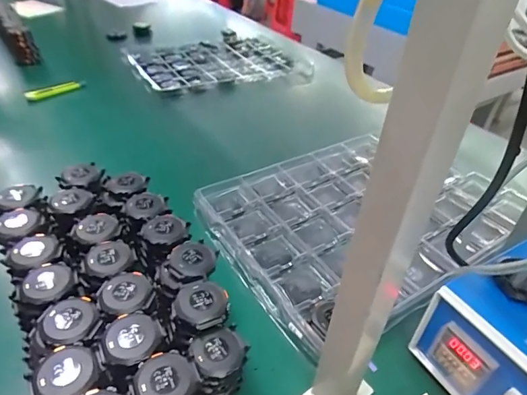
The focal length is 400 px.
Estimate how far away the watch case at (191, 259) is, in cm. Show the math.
Endpoints: (166, 261), (215, 261)
Real size ≈ 5.2 cm
Apparent size = 215 - 166 = 49 px
Distance = focal length · real size / apparent size = 400 · 5.2 / 49 = 42.4 cm
